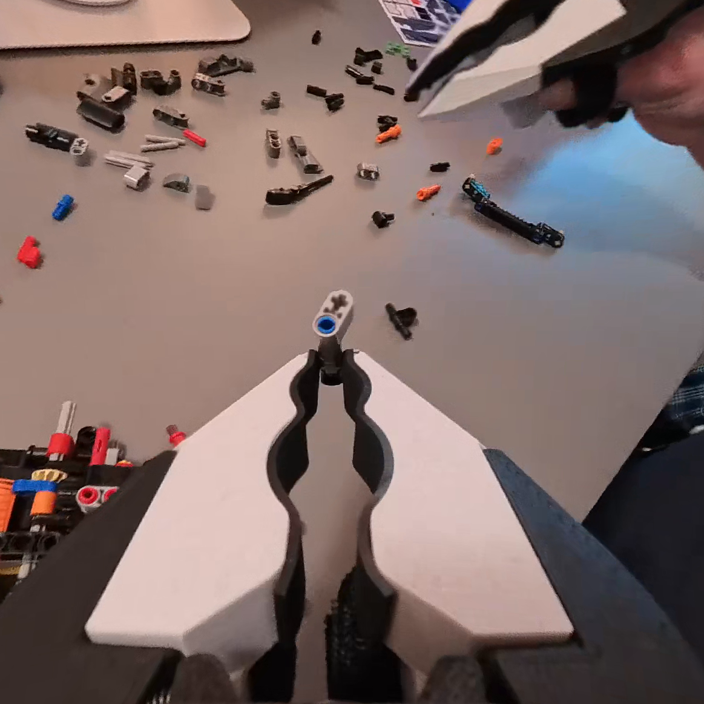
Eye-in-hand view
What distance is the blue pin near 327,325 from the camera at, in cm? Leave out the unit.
14.2

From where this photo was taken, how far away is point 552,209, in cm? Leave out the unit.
42.0

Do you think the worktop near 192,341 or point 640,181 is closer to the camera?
worktop near 192,341

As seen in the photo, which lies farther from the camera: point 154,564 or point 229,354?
point 229,354

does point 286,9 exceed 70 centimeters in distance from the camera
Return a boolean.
False

